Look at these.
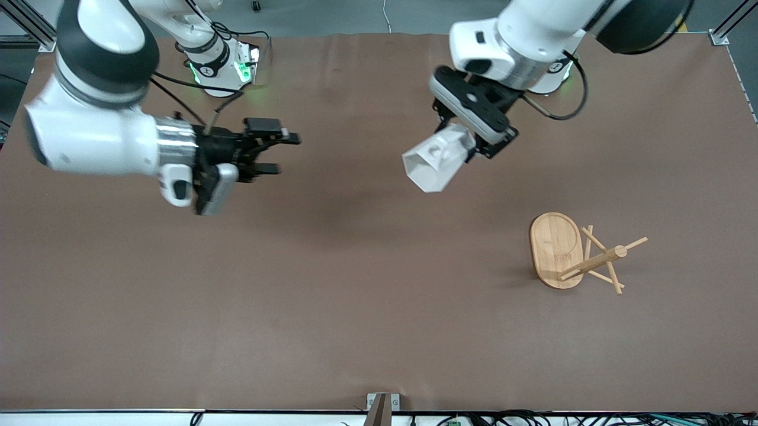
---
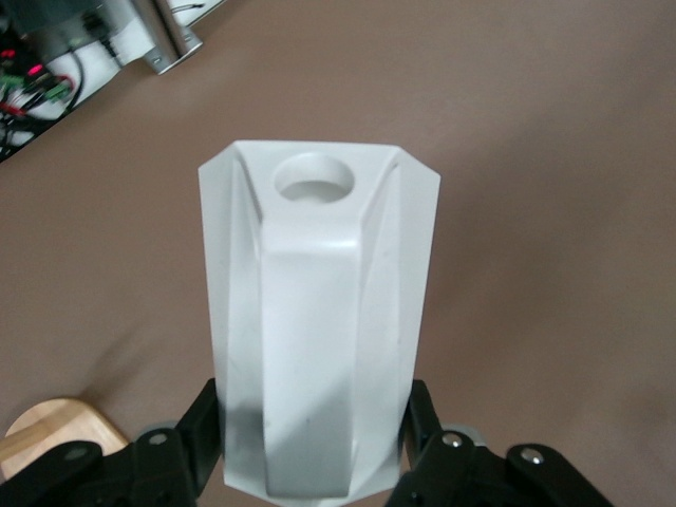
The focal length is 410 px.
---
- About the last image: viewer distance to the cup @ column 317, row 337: 10.2 centimetres
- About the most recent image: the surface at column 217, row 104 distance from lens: 62.5 centimetres
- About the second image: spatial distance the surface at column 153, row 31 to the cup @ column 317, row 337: 62.3 centimetres
